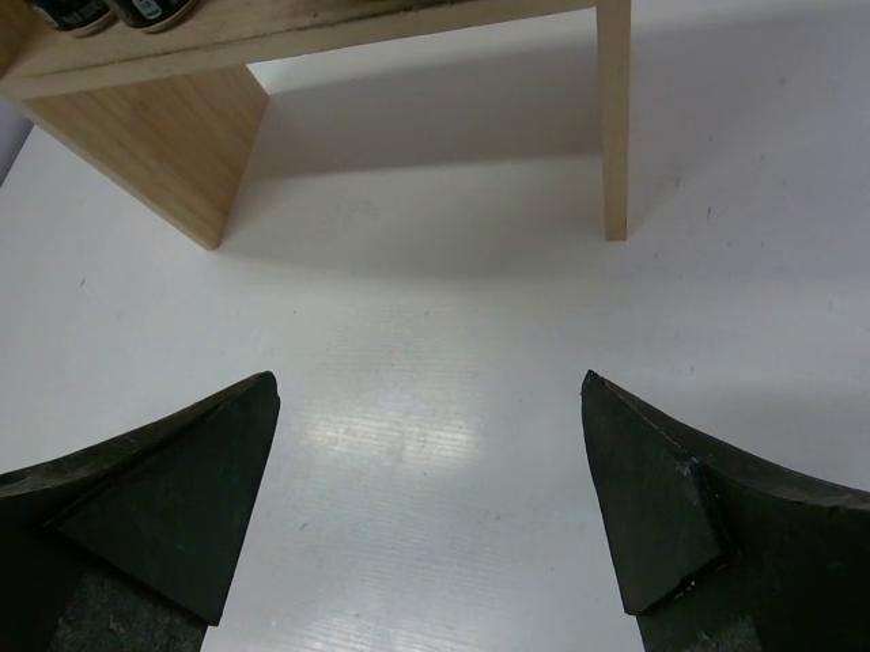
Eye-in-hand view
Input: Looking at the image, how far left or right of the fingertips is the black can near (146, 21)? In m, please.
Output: left: 0.164 m
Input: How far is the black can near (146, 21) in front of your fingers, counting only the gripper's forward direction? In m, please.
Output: roughly 0.236 m
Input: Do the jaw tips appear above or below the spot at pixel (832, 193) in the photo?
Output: below
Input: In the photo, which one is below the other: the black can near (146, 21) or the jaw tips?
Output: the jaw tips
